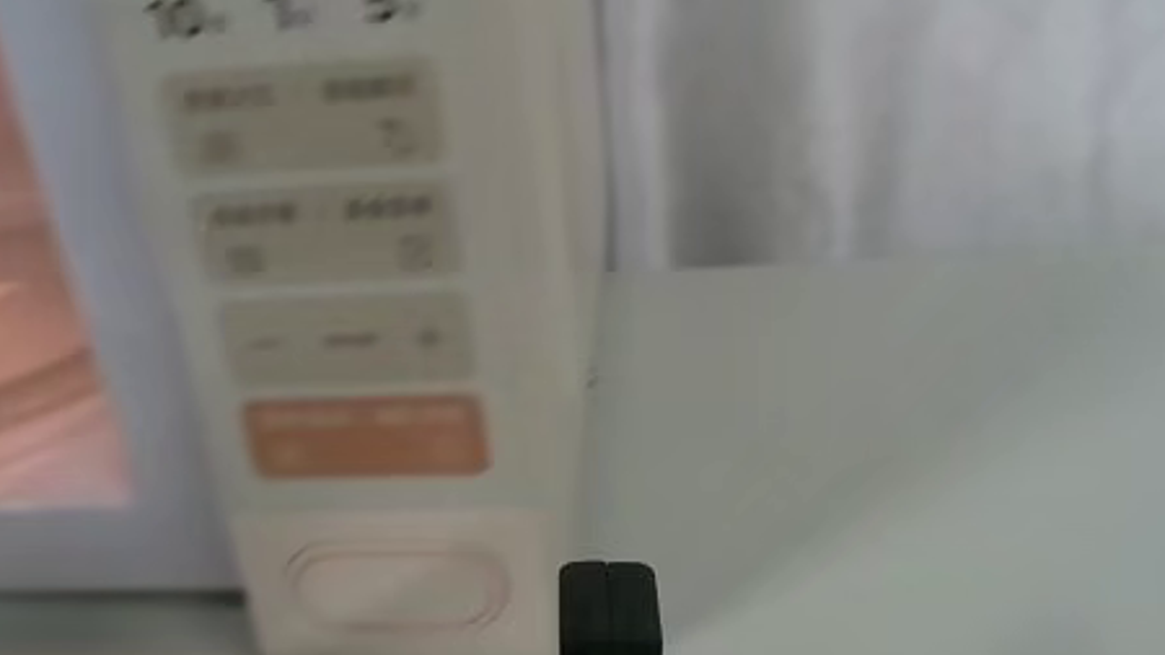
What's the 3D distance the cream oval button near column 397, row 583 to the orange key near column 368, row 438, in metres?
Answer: 0.045 m
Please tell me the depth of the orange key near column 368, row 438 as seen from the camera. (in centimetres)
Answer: 24.4 cm
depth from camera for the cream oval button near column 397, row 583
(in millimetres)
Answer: 263 mm
